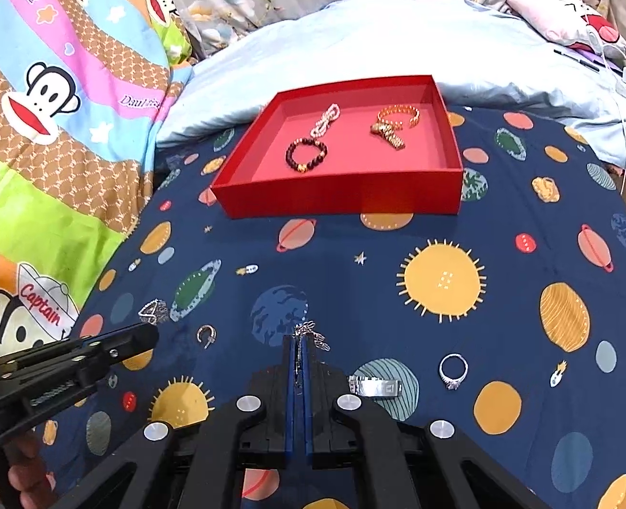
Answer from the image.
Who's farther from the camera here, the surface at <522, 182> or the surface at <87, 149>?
The surface at <87, 149>.
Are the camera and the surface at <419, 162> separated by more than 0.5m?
No.
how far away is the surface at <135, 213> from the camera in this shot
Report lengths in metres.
Roughly 0.444m.
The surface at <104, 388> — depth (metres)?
Roughly 0.229m.
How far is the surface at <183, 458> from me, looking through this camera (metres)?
Roughly 0.057m.
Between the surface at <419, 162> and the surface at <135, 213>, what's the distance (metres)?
Roughly 0.445m.
